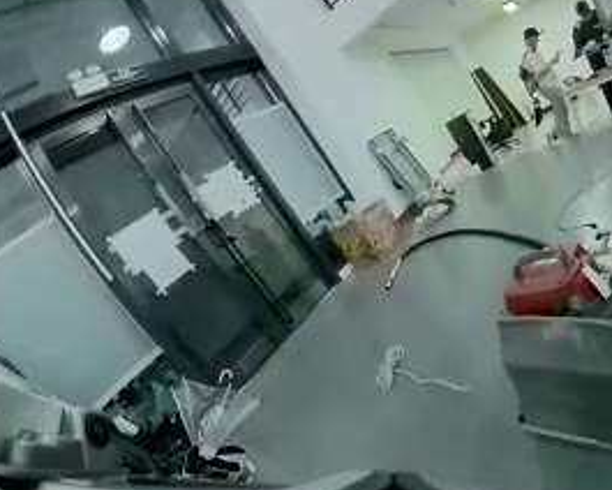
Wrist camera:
Question: closer to camera: the spot at x=463, y=128 or the spot at x=229, y=278?
Answer: That would be the spot at x=229, y=278.

Question: Estimate, in the real 3D scene, the distance from the spot at x=146, y=102 to the spot at x=91, y=112.
Answer: I get 0.48 m.

Question: Is the spot at x=81, y=340 nearer the camera than the vacuum cleaner, or is it the reverse?
Answer: The closer one is the vacuum cleaner.

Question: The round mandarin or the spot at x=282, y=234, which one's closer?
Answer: I can't answer that: there isn't a round mandarin in the photo.

